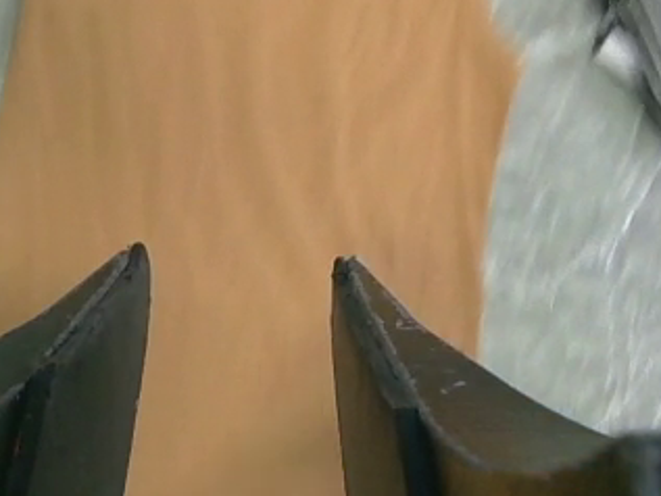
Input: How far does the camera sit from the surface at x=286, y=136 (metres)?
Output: Around 0.459 m.
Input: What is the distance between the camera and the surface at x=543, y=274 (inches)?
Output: Maybe 25.6 in.
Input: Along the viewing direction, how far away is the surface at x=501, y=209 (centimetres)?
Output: I'd say 60.5 cm.
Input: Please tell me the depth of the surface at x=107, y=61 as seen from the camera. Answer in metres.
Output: 0.378 m or so.
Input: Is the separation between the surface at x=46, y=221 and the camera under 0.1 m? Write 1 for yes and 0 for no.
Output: 0
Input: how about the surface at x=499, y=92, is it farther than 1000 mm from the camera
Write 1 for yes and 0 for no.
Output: 0
